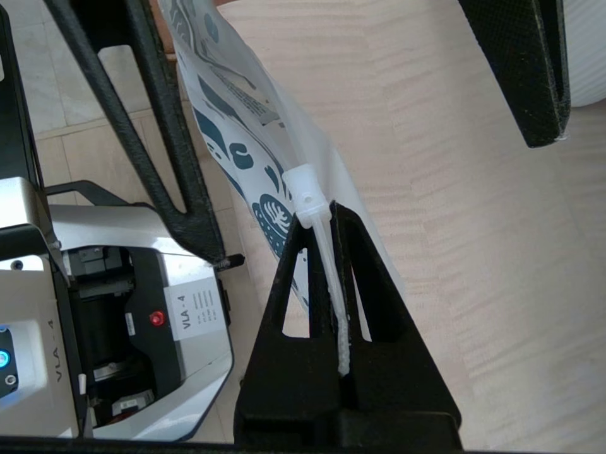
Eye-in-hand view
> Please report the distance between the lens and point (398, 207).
12 in
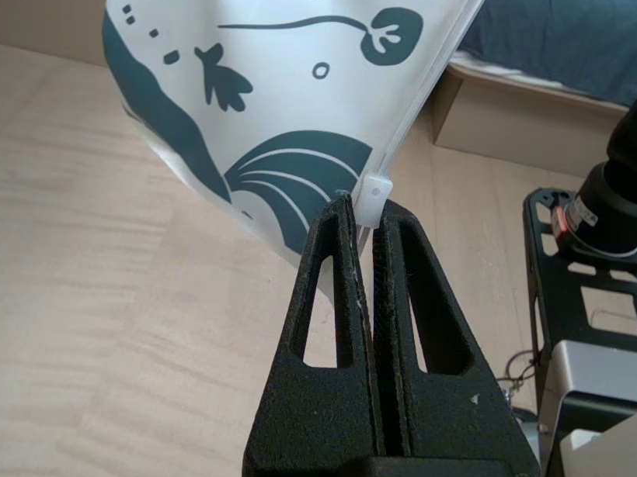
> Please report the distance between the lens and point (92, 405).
9 in
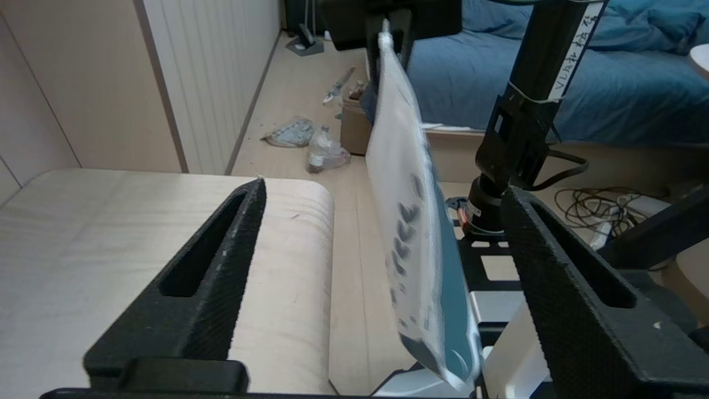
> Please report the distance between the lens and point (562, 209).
62 in
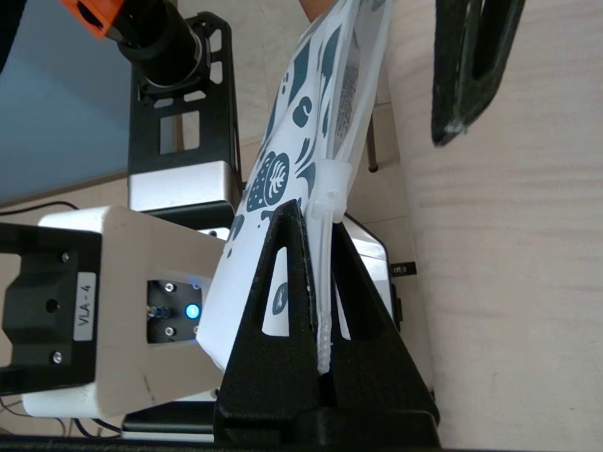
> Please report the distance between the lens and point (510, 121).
11 in
